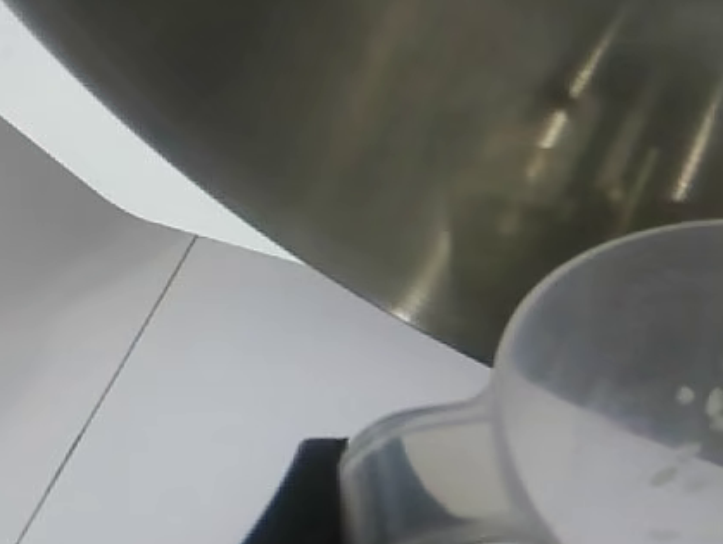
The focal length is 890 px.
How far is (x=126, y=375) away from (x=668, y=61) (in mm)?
570

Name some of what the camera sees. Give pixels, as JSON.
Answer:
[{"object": "scoop", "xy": [697, 468]}]

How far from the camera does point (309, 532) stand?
0.301 feet

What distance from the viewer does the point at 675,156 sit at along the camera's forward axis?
7.63 inches

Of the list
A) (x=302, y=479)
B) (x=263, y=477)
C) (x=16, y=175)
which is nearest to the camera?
(x=302, y=479)

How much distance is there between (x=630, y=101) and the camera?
194 mm

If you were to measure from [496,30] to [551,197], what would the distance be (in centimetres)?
3.8

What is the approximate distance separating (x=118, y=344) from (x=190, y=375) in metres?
0.077

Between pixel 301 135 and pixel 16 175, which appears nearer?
pixel 301 135

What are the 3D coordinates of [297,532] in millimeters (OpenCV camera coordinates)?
(-7, 27, 92)

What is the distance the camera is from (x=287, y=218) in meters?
0.183

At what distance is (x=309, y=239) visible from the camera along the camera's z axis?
18.7 centimetres

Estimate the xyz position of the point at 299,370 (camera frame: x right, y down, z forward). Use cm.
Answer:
(-4.4, 6.9, 62.7)

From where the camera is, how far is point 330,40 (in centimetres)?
18.0

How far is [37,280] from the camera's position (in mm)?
758

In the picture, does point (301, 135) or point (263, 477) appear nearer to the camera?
point (301, 135)

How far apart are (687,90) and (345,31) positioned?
7.4cm

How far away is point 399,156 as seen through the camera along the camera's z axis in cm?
19.3
